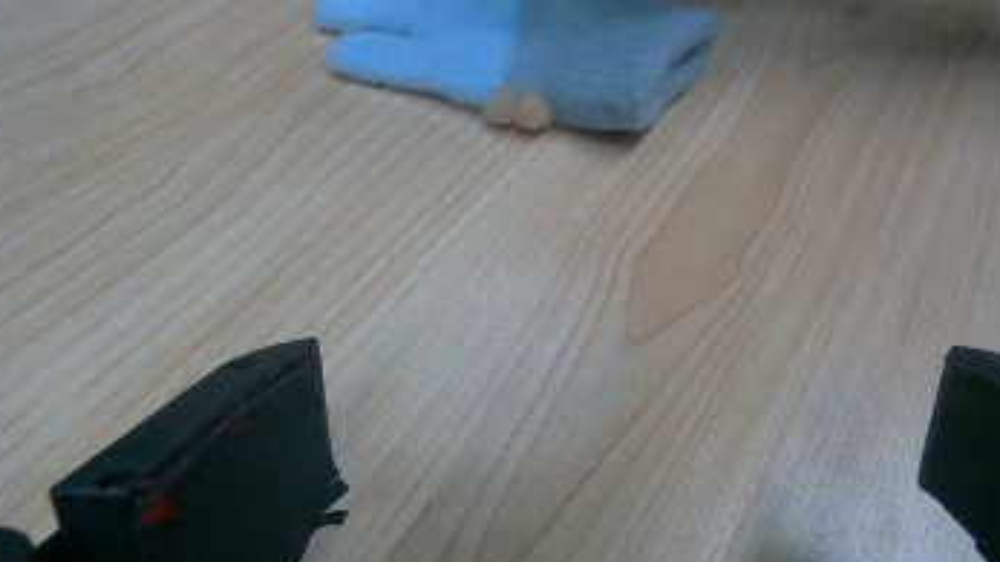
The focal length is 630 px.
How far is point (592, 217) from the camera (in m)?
0.159
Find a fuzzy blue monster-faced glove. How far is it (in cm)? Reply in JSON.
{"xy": [574, 64], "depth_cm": 17.1}
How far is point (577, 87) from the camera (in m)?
0.169
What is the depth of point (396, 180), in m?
0.166
